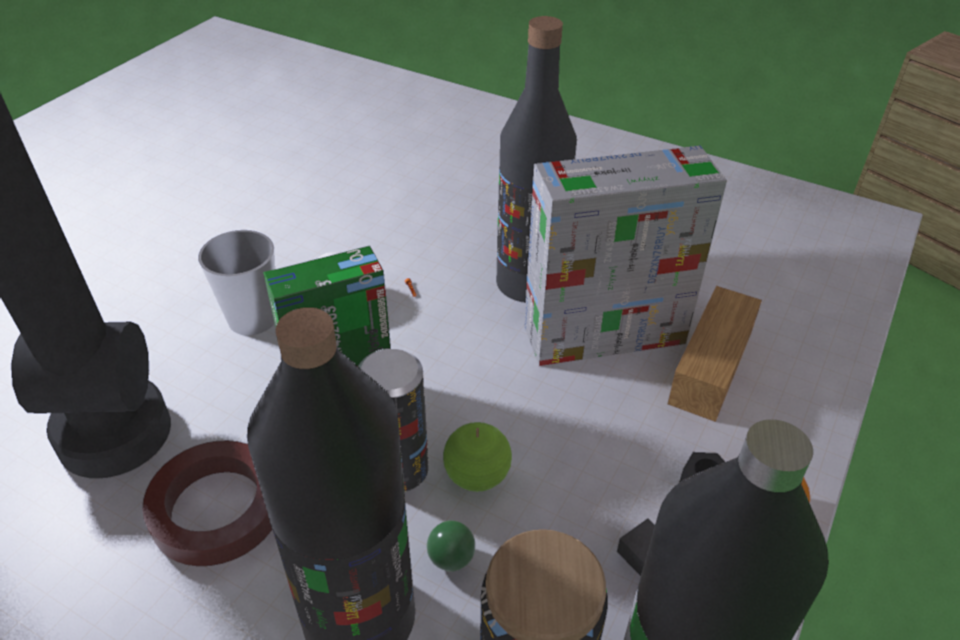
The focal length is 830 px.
How wide does the block @ column 714, row 353 measure? Round it.

0.05 m

Tell me how wide the box @ column 618, row 251 is. Round it.

0.17 m

I'm wondering how far the box @ column 618, row 251 is from the block @ column 714, row 353. Round it.

0.14 m

What is the distance between the camera and the block @ column 714, row 353? Round it.

0.79 m

Which one is closer up, the cup or the bottle @ column 334, row 487?

The bottle

